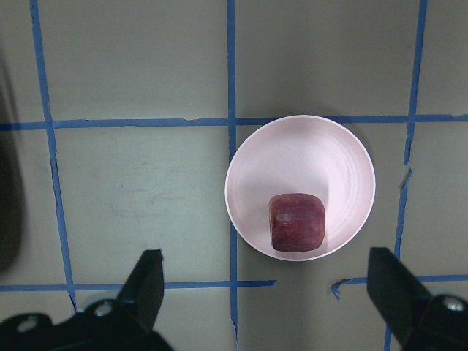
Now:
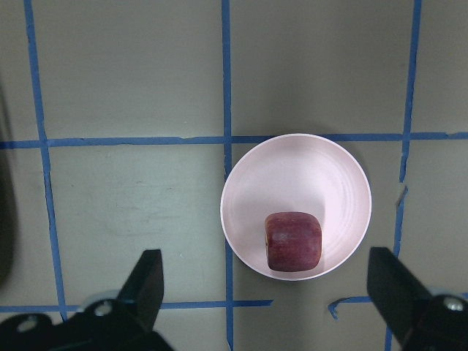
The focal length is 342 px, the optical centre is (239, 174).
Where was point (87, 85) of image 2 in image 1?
[91, 66]
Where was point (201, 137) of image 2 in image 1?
[206, 118]
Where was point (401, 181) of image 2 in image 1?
[405, 164]
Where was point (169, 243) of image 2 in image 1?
[174, 225]
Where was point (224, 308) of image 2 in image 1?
[228, 288]
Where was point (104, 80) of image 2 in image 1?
[108, 61]
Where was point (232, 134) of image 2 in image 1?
[237, 115]
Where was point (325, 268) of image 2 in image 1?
[328, 249]
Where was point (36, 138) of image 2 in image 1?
[42, 120]
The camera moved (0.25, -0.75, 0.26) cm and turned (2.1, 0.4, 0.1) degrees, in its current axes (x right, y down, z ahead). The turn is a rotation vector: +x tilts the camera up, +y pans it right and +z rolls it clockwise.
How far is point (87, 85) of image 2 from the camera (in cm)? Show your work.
Match in image 1: (91, 66)
Lens distortion: small
Corrected for the turn = (91, 66) rotated by (-2.1, -0.4, -0.1) degrees = (90, 80)
Shift in y = 80 - 85 = -5 px, too small to triangulate
Estimated depth ~ 43.4 cm
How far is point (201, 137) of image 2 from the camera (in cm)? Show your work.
Match in image 1: (206, 118)
Lens distortion: small
Corrected for the turn = (206, 118) rotated by (-2.1, -0.4, -0.1) degrees = (204, 131)
Shift in y = 131 - 137 = -6 px, too small to triangulate
Estimated depth ~ 45.1 cm
